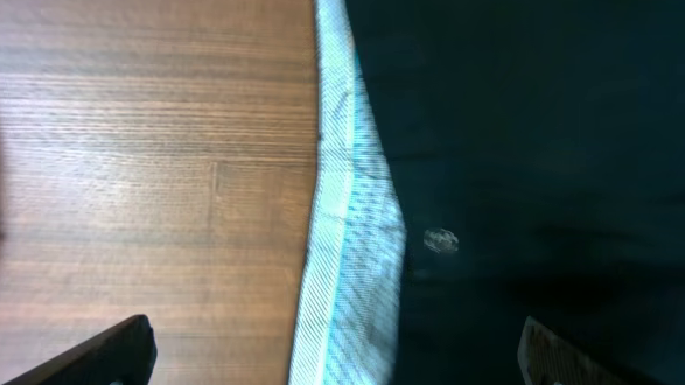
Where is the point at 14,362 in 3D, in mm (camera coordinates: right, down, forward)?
(-185, 96, 208)

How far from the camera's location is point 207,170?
22.3cm

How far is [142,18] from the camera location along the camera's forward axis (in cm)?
21.6

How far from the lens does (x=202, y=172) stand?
0.223 meters

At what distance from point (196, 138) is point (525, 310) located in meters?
0.232

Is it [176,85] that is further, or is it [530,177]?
[530,177]

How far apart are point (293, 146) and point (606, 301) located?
9.01 inches

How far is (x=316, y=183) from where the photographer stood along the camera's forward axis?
0.233 meters

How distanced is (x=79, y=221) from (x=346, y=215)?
15.3 cm

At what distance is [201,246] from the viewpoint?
223mm

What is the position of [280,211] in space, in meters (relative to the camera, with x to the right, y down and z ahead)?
(-0.038, 0.012, 0.230)

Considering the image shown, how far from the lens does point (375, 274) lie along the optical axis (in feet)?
0.776

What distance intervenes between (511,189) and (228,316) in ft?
0.634

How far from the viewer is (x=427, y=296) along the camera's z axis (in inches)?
9.34

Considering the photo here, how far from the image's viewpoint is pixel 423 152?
0.769 ft

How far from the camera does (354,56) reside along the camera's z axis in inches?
9.12

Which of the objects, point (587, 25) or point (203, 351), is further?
point (587, 25)

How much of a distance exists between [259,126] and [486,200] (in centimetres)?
14.7

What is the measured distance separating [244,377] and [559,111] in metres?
0.261

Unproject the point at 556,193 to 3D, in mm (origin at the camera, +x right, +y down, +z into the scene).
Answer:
(139, 0, 246)
